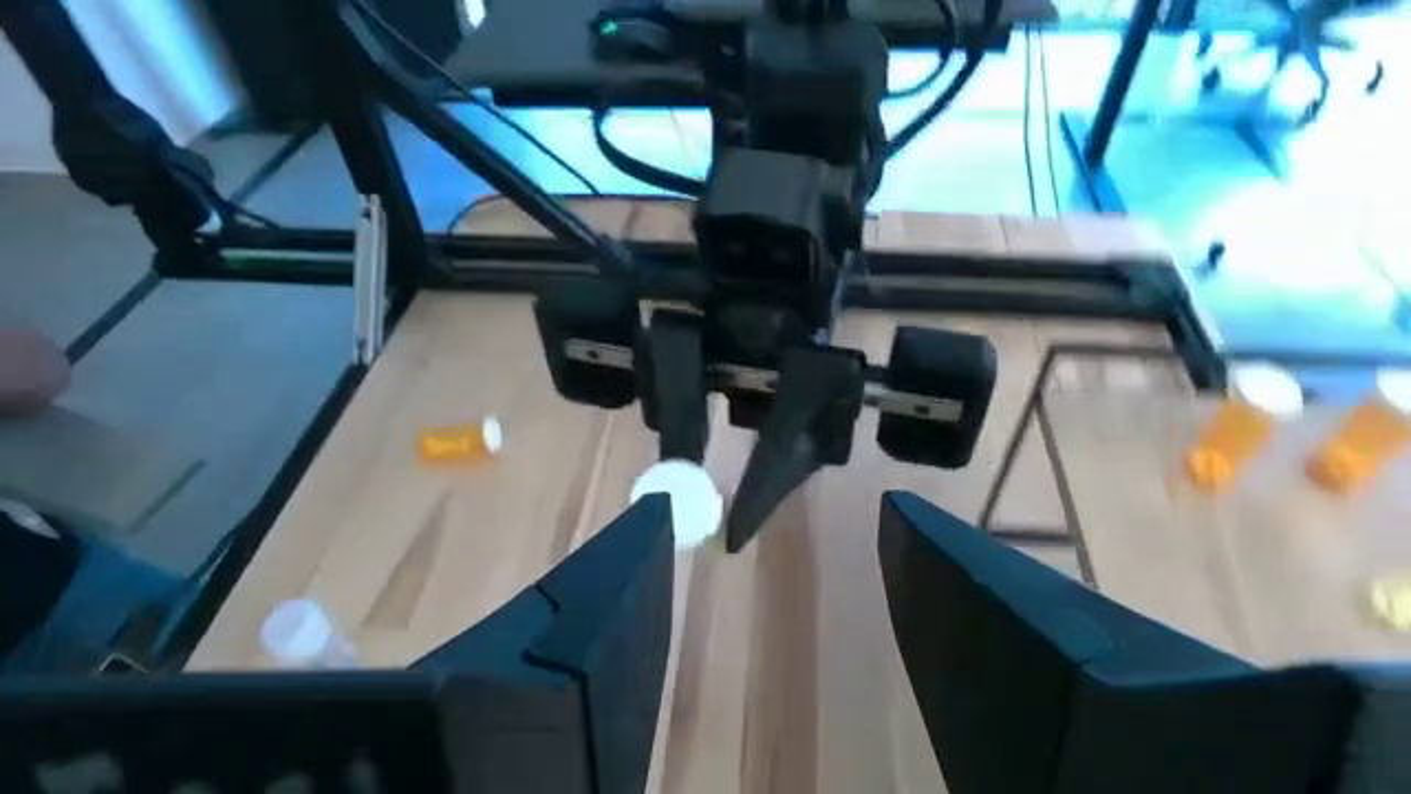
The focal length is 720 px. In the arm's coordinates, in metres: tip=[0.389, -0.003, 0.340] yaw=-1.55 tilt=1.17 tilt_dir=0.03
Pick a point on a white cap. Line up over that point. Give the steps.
White cap: at (1266, 387)
Going straight down, the gripper lands: below the image
Offset right in the image ≈ 0.234 m
Offset up in the image ≈ 0.171 m
Image right, in the arm's axes = (cos(yaw), sin(yaw)) = (cos(-1.55), sin(-1.55)) = (0.021, -1.000)
Image up, in the arm's axes = (-sin(yaw), cos(yaw)) = (1.000, 0.021)
Move = offset right × image right + offset up × image up = 0.234 × (0.021, -1.000) + 0.171 × (1.000, 0.021) = (0.176, -0.230) m
Target = tip + move = (0.389, -0.003) + (0.176, -0.230) = (0.565, -0.233) m
Distance to move = √(0.176² + (-0.230)²) = 0.290 m
Lined up before moving (within 0.02 m)? 0.290 ≥ 0.02, so no
